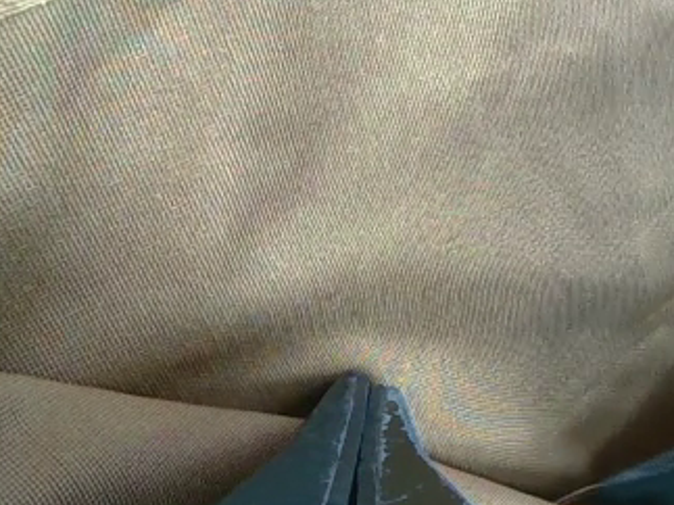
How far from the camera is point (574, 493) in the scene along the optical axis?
0.199m

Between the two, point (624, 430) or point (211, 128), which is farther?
point (624, 430)

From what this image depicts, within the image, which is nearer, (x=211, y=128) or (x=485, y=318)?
(x=211, y=128)

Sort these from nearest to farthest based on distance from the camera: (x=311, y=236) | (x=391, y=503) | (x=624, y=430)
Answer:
(x=391, y=503) → (x=311, y=236) → (x=624, y=430)

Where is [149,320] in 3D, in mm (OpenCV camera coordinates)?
(-28, 10, 126)

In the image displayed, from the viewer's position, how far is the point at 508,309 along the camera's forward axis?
0.548ft

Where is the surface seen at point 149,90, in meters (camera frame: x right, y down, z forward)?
(-0.026, -0.022, 0.115)

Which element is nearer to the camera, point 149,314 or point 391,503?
point 391,503

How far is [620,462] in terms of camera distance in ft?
0.683

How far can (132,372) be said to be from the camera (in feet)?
0.421

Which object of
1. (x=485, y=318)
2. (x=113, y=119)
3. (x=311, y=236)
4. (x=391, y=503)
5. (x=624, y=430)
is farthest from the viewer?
(x=624, y=430)

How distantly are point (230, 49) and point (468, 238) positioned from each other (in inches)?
2.36

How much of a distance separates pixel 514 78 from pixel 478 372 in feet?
0.202

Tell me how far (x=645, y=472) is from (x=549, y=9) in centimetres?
10.9

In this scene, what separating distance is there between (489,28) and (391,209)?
0.119 feet

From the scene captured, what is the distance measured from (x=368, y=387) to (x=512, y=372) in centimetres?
4.8

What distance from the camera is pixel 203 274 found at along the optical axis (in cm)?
12.7

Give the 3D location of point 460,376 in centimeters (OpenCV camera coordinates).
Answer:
(2.6, 2.6, 16.7)

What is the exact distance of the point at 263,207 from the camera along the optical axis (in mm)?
130

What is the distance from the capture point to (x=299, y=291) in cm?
13.8

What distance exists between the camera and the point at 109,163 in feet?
0.378

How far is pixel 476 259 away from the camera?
15.8 centimetres

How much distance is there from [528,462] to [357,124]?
98mm
